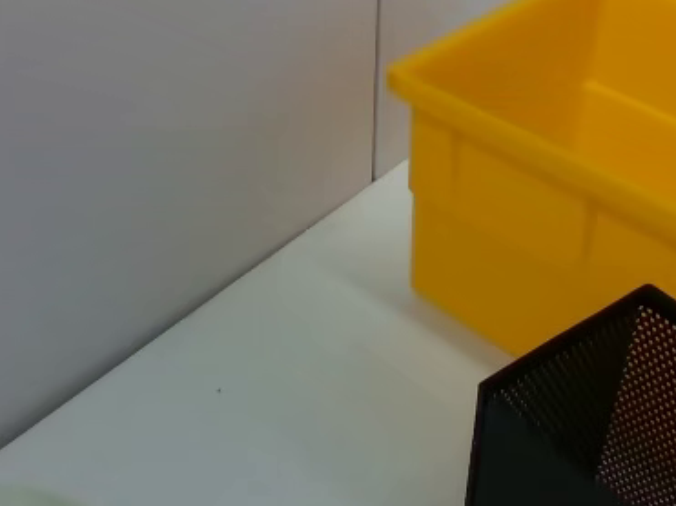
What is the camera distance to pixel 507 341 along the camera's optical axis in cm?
47.9

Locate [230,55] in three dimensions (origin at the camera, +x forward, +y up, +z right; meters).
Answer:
(0.457, 0.081, -0.044)

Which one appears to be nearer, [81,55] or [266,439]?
[81,55]

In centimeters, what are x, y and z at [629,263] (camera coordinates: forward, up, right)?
(40.0, -0.4, 10.1)

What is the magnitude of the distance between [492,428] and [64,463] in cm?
19.2

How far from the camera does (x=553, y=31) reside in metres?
0.497

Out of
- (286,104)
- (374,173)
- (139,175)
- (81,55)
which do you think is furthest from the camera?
(374,173)

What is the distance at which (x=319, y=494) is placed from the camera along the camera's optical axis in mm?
429

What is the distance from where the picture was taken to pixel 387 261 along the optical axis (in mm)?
538

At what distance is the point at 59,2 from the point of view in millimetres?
377

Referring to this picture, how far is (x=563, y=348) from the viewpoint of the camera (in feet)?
1.132

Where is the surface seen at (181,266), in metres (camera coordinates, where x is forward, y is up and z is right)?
(0.493, -0.006, -0.070)

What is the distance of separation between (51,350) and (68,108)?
0.107 m

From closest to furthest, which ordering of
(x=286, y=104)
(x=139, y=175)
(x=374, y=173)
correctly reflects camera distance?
1. (x=139, y=175)
2. (x=286, y=104)
3. (x=374, y=173)

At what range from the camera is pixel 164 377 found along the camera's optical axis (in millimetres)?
476

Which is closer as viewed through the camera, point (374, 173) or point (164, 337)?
point (164, 337)

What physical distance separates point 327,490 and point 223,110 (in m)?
0.164

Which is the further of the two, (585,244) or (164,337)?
(164,337)

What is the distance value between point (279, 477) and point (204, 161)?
0.139m

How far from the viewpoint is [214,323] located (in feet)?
1.651

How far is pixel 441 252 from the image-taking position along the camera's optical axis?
48.0 cm

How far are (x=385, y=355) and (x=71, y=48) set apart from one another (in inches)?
7.51

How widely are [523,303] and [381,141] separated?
0.153m
